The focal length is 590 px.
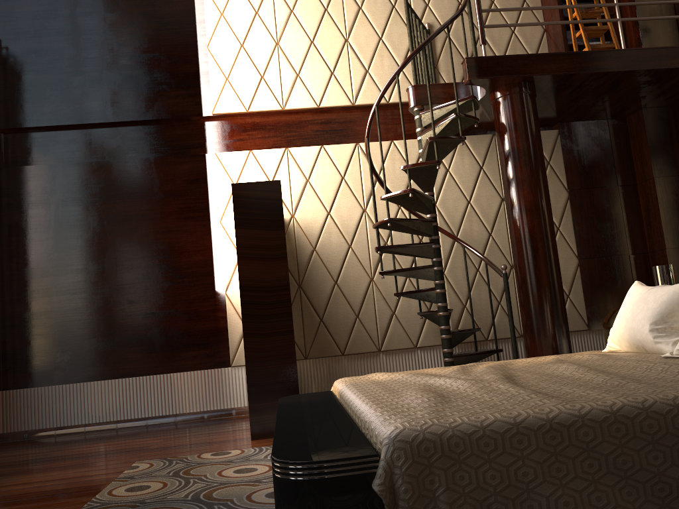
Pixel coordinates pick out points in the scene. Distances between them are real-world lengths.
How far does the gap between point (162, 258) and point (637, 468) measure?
4.10 meters

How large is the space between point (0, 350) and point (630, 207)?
17.5ft

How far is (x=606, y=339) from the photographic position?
434 cm

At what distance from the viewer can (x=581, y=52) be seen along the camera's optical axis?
13.6 ft

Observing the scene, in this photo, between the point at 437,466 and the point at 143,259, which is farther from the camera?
the point at 143,259

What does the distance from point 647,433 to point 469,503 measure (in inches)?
16.8

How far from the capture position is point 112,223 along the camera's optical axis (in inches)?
188

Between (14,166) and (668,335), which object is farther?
(14,166)

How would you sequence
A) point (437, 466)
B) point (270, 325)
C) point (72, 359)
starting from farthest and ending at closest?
point (72, 359) → point (270, 325) → point (437, 466)

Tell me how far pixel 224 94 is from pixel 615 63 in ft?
9.95

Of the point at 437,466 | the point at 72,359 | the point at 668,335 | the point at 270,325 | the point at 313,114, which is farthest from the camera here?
the point at 313,114

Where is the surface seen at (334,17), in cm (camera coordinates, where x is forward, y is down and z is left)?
(514, -207, 4)

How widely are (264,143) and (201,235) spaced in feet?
3.14

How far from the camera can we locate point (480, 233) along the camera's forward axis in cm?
500

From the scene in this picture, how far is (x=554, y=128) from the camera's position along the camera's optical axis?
5.27 metres

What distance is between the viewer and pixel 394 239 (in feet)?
16.2

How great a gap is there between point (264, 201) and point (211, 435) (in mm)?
1545

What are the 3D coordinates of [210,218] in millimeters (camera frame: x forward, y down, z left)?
(4849, -298, 1063)

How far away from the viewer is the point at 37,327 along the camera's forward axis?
15.1 ft

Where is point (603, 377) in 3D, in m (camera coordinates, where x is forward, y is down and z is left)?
(1.66, 0.35, -0.74)

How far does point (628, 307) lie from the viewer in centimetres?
238

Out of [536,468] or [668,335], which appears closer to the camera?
[536,468]

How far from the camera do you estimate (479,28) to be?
4.15 m
